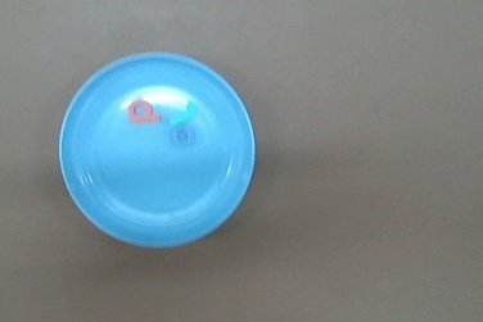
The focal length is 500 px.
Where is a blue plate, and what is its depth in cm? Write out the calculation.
Pixel: (157, 204)
Opposite edges: (59, 150), (256, 150)
Size in the image = 256 - 59 = 197 px
Actual size: about 19.9 cm
Depth = focal length * actual size / size in the image = 500 * 19.9 / 197 = 50.5 cm
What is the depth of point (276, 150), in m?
0.532
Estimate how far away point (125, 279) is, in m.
0.548
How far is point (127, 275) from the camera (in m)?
0.548
